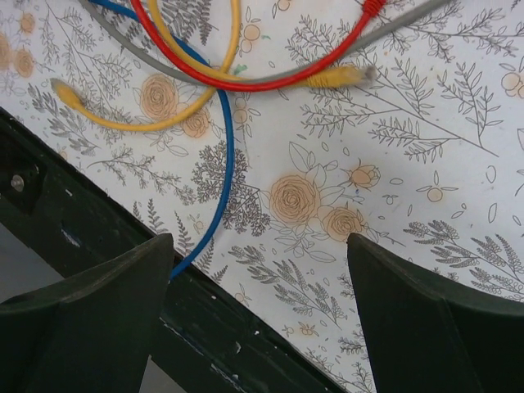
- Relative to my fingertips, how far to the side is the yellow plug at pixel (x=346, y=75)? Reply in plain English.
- Close to 57 mm right.
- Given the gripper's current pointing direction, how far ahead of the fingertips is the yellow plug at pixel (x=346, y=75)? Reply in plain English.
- Approximately 118 mm.
